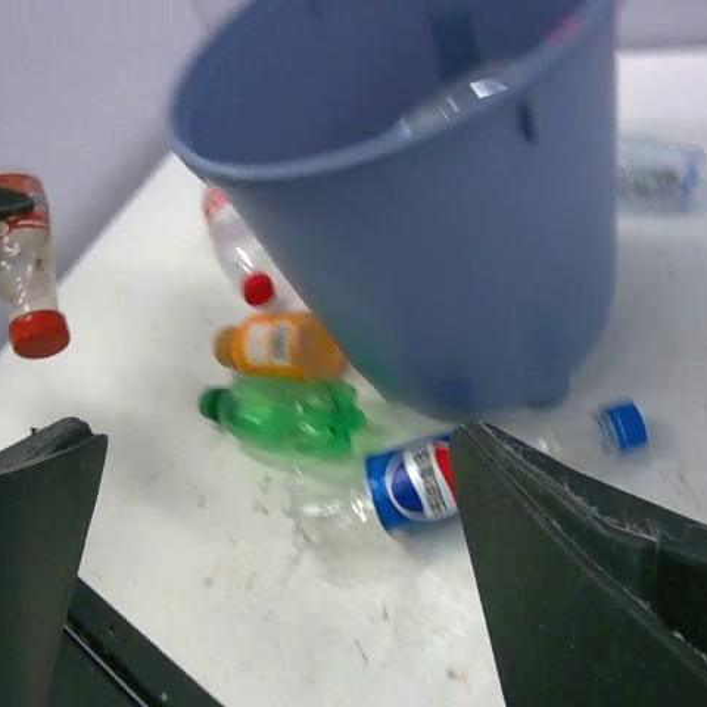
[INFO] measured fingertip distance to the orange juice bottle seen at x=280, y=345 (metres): 0.37
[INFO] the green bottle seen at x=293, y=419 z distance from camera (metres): 0.48
